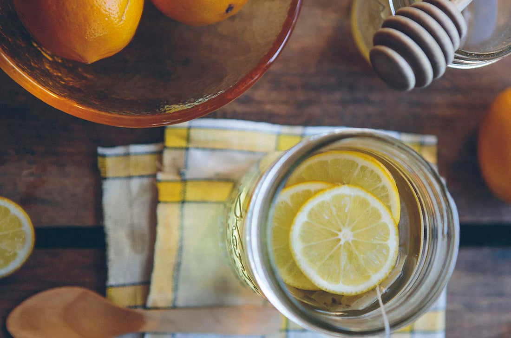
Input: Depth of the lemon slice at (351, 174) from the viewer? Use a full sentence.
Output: Measured from the camera, the lemon slice at (351, 174) is 29.1 cm away.
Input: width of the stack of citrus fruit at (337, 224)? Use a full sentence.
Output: A gripper closing on the stack of citrus fruit at (337, 224) needs an opening of about 6.7 cm.
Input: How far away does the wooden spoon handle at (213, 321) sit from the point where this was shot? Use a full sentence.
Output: The camera sees the wooden spoon handle at (213, 321) at a depth of 34.0 cm.
